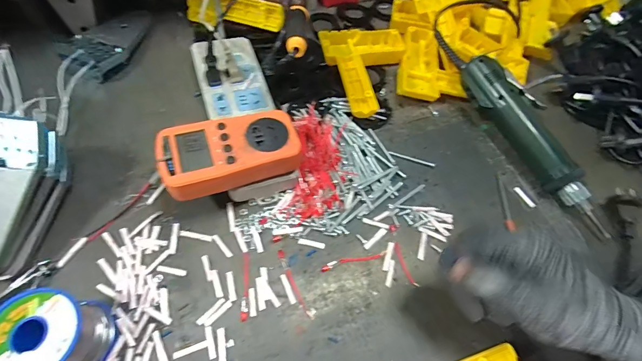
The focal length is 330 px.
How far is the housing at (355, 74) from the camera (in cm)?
45.7
